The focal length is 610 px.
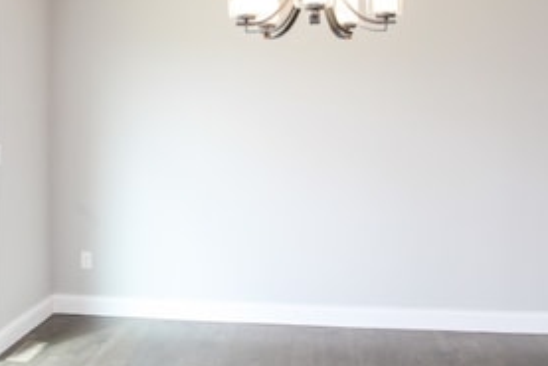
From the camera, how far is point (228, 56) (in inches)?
161

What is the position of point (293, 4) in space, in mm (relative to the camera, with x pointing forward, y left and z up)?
(2299, -74, 691)

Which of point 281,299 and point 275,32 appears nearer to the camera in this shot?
point 275,32

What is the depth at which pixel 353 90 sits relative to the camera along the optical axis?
408 cm

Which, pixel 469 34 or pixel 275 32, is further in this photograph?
pixel 469 34

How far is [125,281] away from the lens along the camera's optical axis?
14.2ft

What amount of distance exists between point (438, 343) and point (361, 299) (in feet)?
1.80

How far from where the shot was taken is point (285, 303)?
4263 millimetres

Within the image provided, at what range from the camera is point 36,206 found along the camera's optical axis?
4.08m

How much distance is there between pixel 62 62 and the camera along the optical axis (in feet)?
13.7

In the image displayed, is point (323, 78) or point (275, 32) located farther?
point (323, 78)

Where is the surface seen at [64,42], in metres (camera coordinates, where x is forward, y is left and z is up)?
(4.15, 1.48, 0.99)

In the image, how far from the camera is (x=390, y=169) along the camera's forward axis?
13.6ft

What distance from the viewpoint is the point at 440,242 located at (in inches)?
165

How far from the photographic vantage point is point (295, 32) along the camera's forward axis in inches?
159

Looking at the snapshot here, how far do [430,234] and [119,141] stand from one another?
2203 millimetres

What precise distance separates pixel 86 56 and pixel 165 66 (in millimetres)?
574

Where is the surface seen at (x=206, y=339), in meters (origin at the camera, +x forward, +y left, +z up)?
(3.96, 0.43, -0.97)

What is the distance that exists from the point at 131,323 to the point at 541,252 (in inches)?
108

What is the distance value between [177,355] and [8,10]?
2.31 m

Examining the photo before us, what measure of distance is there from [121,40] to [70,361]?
6.82ft
